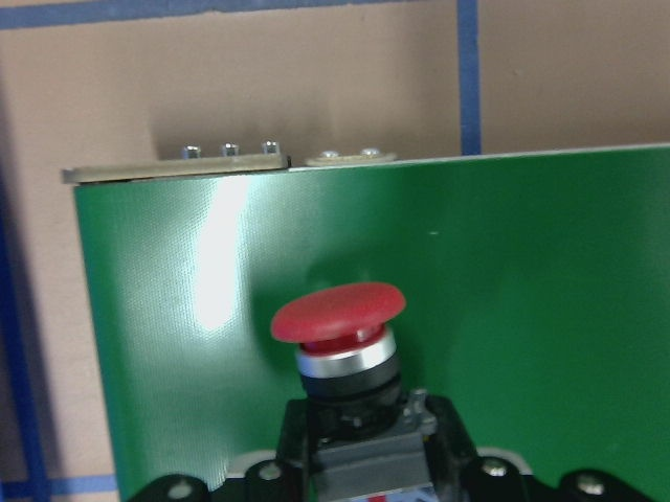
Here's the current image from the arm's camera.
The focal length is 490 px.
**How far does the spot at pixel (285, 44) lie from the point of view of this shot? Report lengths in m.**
0.230 m

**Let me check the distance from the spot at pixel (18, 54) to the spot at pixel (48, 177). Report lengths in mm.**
58 mm

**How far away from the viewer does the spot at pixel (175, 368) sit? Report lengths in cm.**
18.3 cm

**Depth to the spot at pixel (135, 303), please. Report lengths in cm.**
17.9 cm

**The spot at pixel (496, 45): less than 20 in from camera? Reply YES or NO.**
YES

